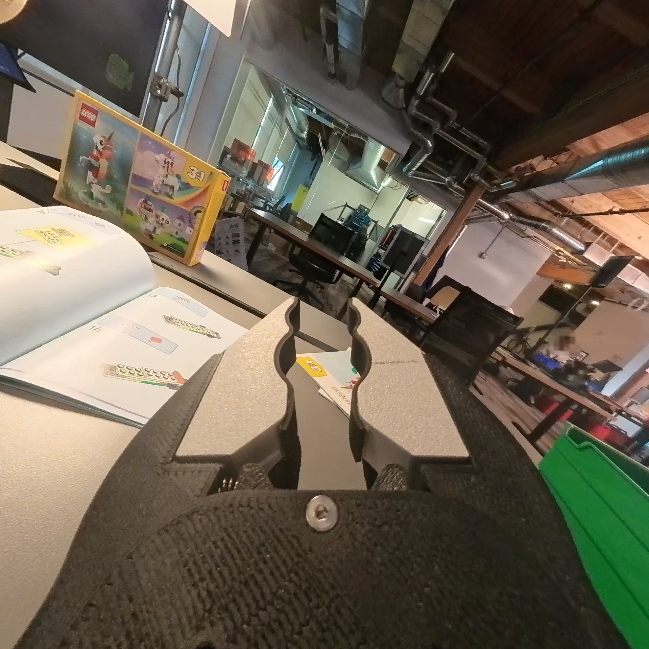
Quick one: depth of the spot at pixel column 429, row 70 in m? 3.02 m.
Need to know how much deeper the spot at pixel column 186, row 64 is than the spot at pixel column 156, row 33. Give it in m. Around 2.22 m, I think.
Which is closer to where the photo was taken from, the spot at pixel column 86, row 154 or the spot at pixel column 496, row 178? Going with the spot at pixel column 86, row 154.
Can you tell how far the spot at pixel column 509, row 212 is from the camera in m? I'd say 4.78 m.
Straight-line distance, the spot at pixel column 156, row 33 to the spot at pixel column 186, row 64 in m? The distance is about 3.09 m.
